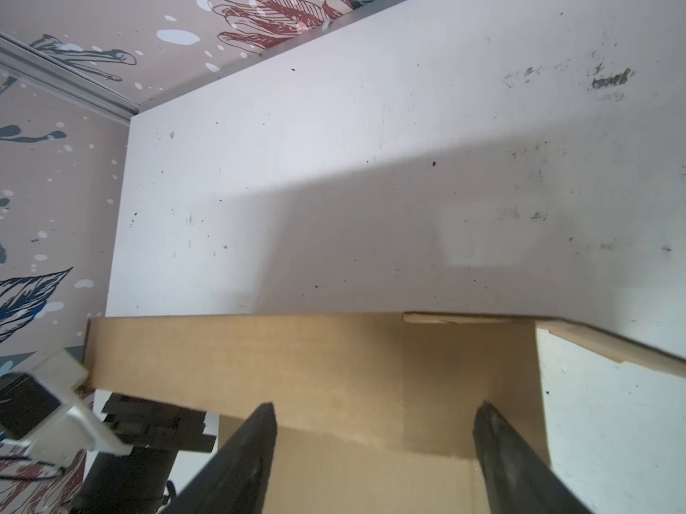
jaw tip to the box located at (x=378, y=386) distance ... 2.3 cm
